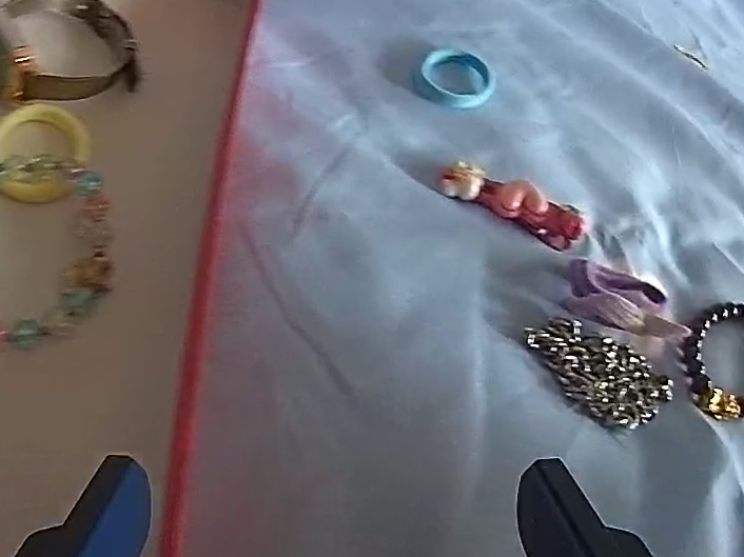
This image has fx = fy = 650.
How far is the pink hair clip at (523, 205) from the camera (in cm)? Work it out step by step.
Actual size ≈ 5.9 cm
Edge pixels: (445, 167), (582, 235)
Size in pixels = sqrt((582 - 445)^2 + (235 - 167)^2) = 153 px
Depth = focal length * actual size / size in pixels = 650 * 5.9 / 153 = 25.1 cm
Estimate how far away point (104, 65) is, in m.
0.221
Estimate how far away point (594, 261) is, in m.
0.246
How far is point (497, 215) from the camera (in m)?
0.243
